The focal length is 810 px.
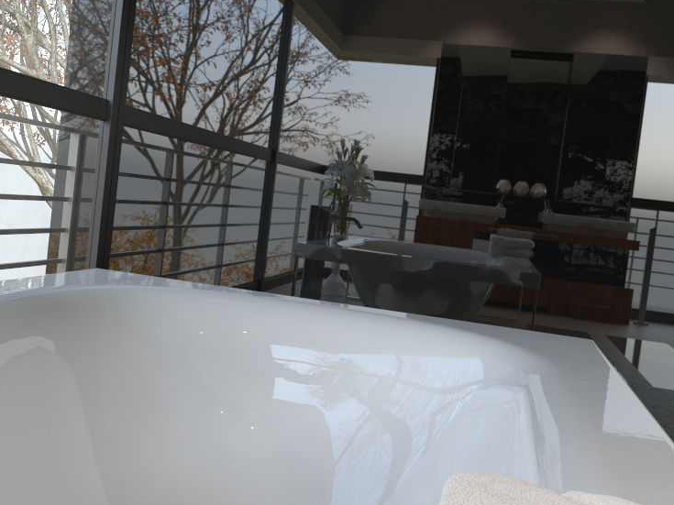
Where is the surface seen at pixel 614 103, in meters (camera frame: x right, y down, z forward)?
(1.04, -0.56, 3.09)

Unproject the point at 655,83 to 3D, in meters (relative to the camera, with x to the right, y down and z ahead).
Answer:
(1.17, -0.62, 3.06)

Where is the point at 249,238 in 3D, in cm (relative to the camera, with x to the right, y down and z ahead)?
(-36, -6, 338)

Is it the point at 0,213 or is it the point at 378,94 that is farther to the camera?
the point at 0,213

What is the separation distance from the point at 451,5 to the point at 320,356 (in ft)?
5.94

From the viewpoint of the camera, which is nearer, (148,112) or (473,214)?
(473,214)

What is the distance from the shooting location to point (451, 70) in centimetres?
319

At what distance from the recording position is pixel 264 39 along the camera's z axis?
3.33m

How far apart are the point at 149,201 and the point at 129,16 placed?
0.80 metres

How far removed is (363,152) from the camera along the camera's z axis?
3.27 meters

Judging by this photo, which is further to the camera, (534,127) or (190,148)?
(190,148)

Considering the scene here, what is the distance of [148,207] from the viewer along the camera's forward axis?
3458 mm

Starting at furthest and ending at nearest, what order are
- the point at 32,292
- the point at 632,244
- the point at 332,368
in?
the point at 632,244 → the point at 332,368 → the point at 32,292

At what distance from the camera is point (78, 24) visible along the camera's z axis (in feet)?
22.6

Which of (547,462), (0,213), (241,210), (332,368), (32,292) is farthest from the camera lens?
(0,213)

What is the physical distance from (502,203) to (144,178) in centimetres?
150

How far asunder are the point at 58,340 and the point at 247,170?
1.78 meters

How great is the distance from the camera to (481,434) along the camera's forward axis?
1.58 meters

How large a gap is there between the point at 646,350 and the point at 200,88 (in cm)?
204

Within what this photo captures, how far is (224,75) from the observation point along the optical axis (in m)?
3.37

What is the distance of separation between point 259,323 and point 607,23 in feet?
6.33

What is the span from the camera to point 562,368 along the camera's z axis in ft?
5.08

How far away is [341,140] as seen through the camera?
3287mm
